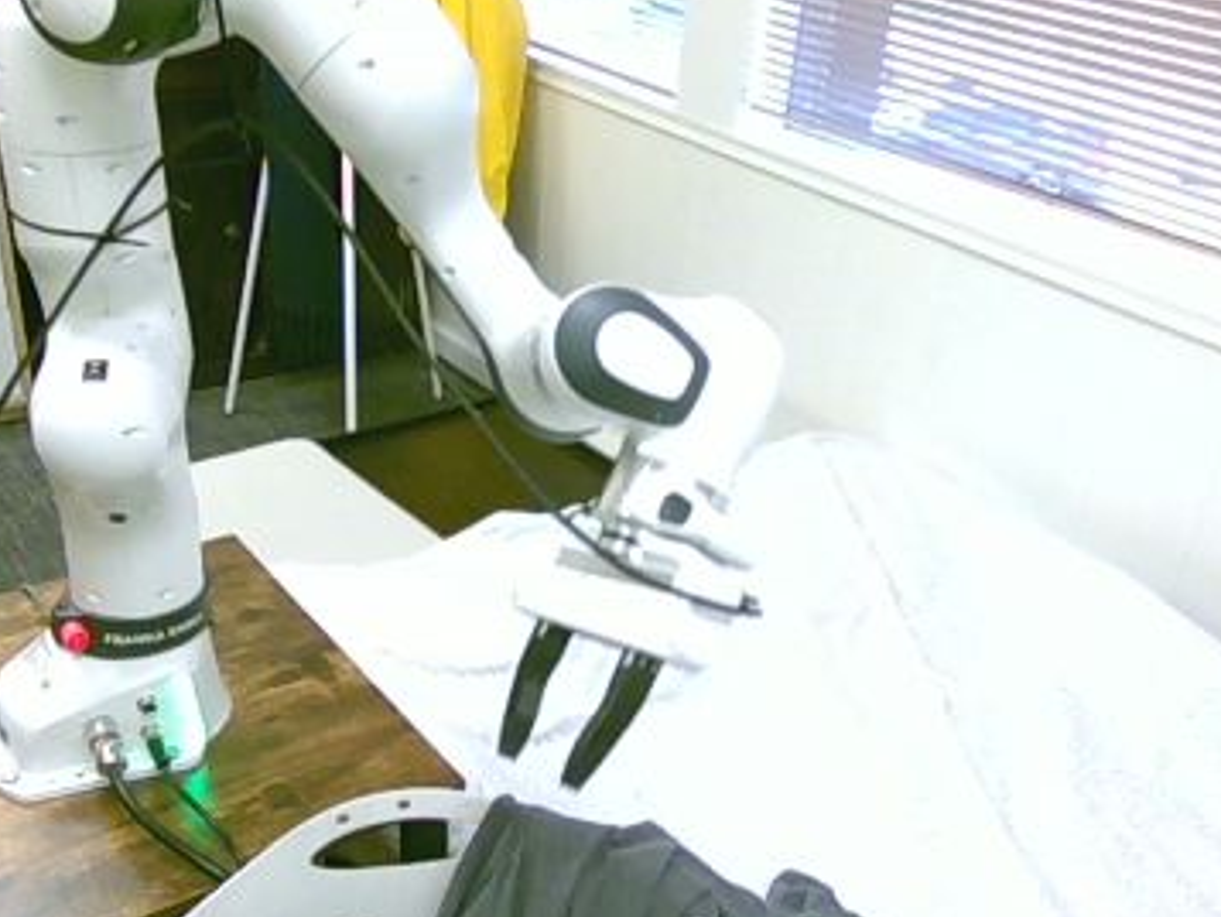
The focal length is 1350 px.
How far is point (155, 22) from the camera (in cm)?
82.9
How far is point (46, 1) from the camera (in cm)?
81.9
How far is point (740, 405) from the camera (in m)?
0.945
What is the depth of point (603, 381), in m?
0.902
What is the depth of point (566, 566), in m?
0.988
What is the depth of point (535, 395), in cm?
97.6
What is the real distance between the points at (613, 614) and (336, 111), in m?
0.375
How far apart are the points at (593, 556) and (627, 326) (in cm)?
17.1
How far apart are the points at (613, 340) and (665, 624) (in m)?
0.192
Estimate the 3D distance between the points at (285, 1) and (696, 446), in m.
0.387
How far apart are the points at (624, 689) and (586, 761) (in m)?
0.054
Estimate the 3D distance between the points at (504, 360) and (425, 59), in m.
0.233
